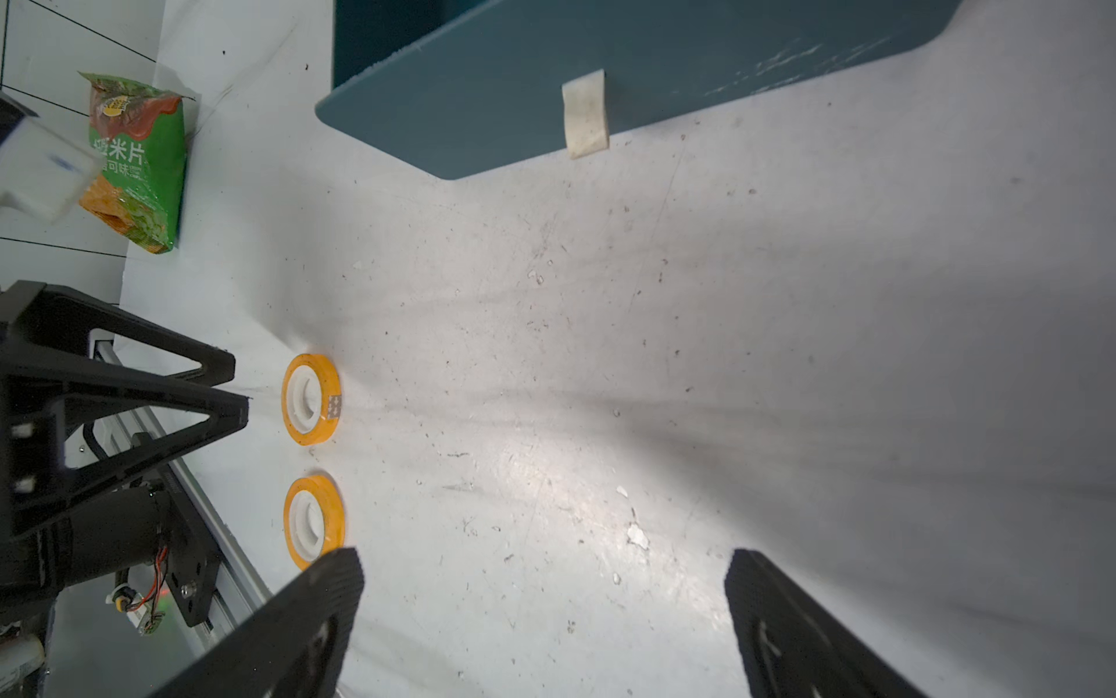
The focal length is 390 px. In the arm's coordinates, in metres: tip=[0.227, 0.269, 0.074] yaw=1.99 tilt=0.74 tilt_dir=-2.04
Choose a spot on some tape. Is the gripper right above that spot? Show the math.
Tape: at (311, 381)
Where the gripper would land: (626, 507)
Offset right in the image: about -0.214 m
Offset up in the image: about 0.044 m
Image right, in the arm's axes = (cos(yaw), sin(yaw)) = (cos(1.99), sin(1.99)) = (-0.407, 0.913)
Image up, in the arm's axes = (-sin(yaw), cos(yaw)) = (-0.913, -0.407)
Move = offset right * image right + offset up * image up = -0.214 * (-0.407, 0.913) + 0.044 * (-0.913, -0.407) = (0.047, -0.213) m
New position = tip + move = (0.227, 0.269) + (0.047, -0.213) = (0.274, 0.056) m
Distance to move = sqrt(0.047^2 + (-0.213)^2) = 0.218 m
Lined up (within 0.02 m)? 0.218 >= 0.02, so no
